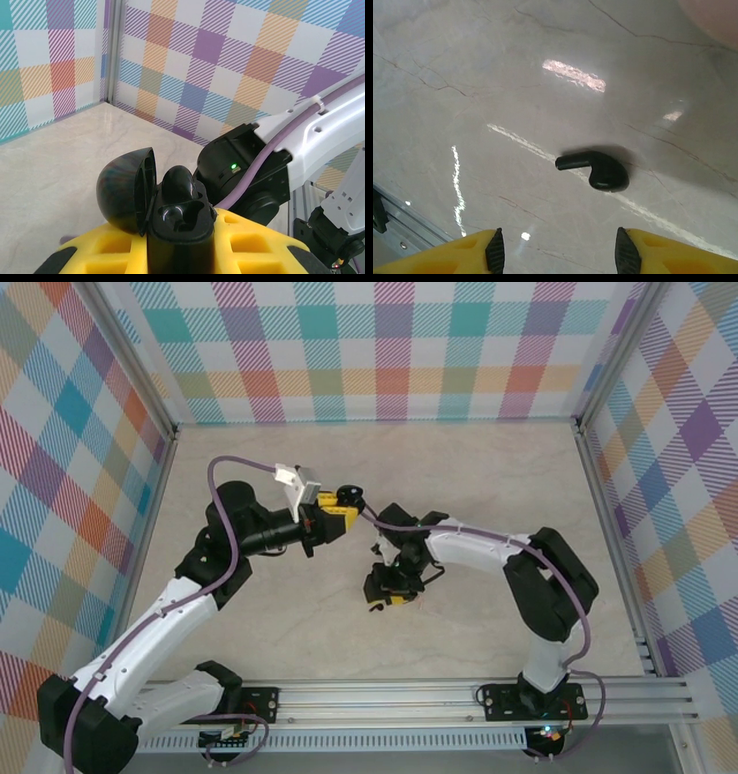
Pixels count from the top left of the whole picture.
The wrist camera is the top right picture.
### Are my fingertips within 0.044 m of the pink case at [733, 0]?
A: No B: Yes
A: No

